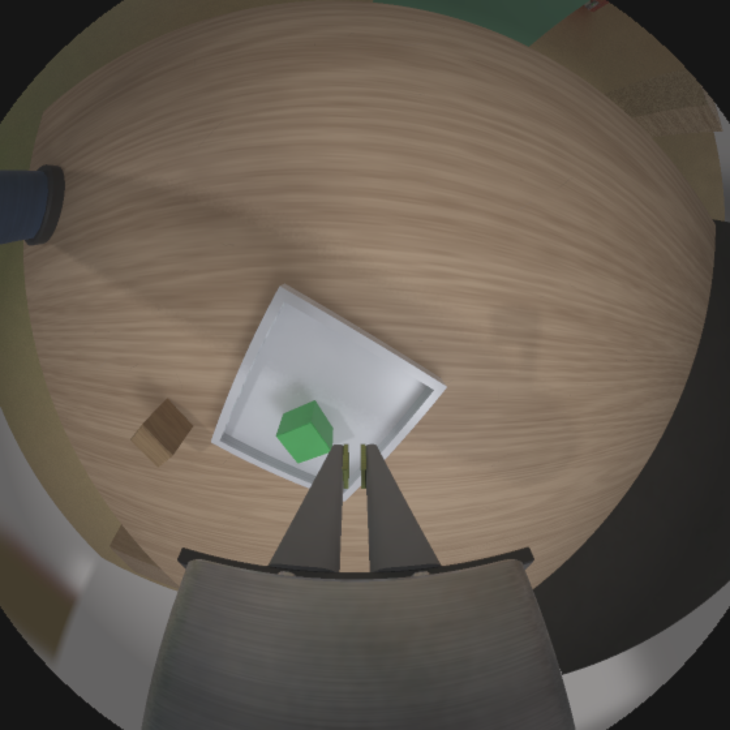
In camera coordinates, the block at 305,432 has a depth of 7in.
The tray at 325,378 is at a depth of 8in.
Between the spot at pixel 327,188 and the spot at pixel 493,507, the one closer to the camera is the spot at pixel 327,188.
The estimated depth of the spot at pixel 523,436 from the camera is 10in.
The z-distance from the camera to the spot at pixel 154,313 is 7in.
